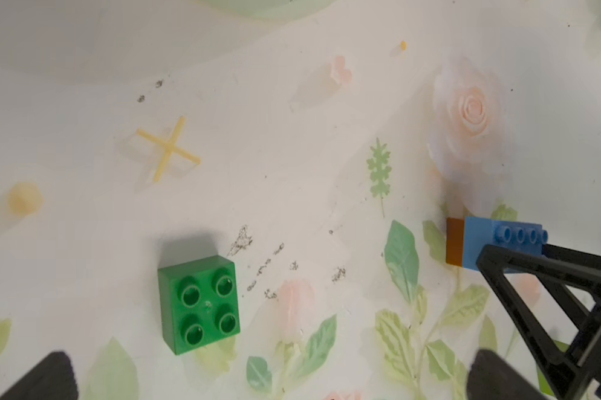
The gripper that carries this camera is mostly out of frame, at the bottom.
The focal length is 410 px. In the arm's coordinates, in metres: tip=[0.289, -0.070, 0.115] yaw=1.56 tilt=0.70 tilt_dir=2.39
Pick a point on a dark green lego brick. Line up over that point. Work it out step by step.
Dark green lego brick: at (197, 284)
Spot straight below the gripper: (163, 271)
Gap right in the picture ≈ 0.012 m
Gap up in the picture ≈ -0.004 m
Picture right, in the arm's axes = (cos(yaw), sin(yaw)) = (cos(1.56), sin(1.56)) = (0.011, 1.000)
Picture up, in the arm's axes = (-sin(yaw), cos(yaw)) = (-1.000, 0.011)
Move = gap right × picture right + gap up × picture up = 0.012 × (0.011, 1.000) + (-0.004) × (-1.000, 0.011) = (0.004, 0.012) m
Target = tip + move = (0.289, -0.070) + (0.004, 0.012) = (0.293, -0.058) m
Length of the move = √(0.004² + 0.012²) = 0.013 m
Lined up before moving (within 0.02 m)? 0.013 < 0.02, so yes
